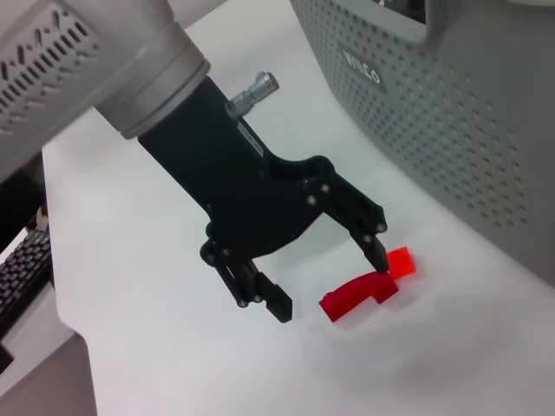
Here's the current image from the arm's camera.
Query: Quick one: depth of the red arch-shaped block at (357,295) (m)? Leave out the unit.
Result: 0.335
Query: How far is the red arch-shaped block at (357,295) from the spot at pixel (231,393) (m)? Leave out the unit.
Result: 0.102
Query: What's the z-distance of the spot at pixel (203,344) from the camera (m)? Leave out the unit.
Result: 0.371
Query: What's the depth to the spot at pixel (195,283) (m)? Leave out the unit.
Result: 0.412
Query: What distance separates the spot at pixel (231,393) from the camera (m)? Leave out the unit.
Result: 0.338
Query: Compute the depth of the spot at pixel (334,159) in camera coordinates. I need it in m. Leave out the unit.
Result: 0.433
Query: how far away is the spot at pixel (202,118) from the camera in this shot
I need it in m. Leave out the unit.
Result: 0.224
